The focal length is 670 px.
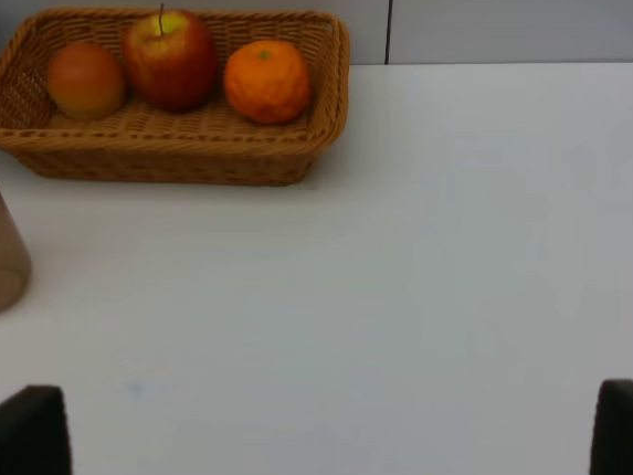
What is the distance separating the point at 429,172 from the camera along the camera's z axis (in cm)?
57.9

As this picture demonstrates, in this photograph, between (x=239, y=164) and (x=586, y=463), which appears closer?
(x=586, y=463)

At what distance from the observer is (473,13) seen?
0.653 m

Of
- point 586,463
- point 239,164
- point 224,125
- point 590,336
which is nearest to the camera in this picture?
point 586,463

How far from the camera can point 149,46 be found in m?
0.568

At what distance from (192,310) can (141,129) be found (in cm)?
20.9

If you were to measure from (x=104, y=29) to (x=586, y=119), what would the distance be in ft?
1.496

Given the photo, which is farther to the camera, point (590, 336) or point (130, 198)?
point (130, 198)

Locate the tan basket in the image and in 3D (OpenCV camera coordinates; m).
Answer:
(159, 156), at (-0.122, -0.063, 0.524)

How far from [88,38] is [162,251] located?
9.96 inches

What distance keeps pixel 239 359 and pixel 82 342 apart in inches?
4.23

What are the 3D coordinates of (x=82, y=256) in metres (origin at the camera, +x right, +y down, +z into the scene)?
(-0.176, 0.015, 0.510)

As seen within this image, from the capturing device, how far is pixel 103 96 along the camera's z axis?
0.597 m

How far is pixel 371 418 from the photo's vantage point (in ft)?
1.384

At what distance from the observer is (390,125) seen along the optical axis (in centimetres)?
62.3

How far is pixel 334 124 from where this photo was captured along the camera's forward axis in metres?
0.516

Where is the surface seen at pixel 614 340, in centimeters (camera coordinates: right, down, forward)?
(20.4, 7.1, 46.4)

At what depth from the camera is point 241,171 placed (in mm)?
543
